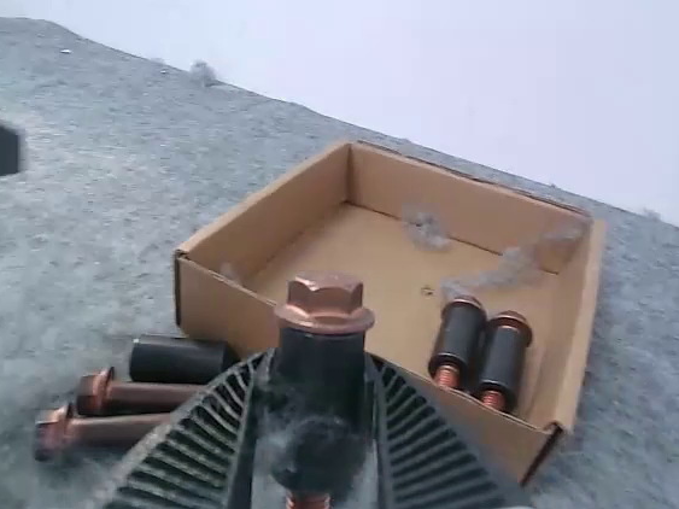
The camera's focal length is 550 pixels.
What is the direct line distance between the surface at column 662, row 148 and the surface at column 667, row 243?
6.6 cm
how far away is the sleeved bolt at column 322, row 352 from the camera in this shot
11.0 cm
Let me know the depth of the surface at column 563, row 503.
20.4 cm
Could you estimate how far the surface at column 641, row 65 is from the camera?
35.7 cm
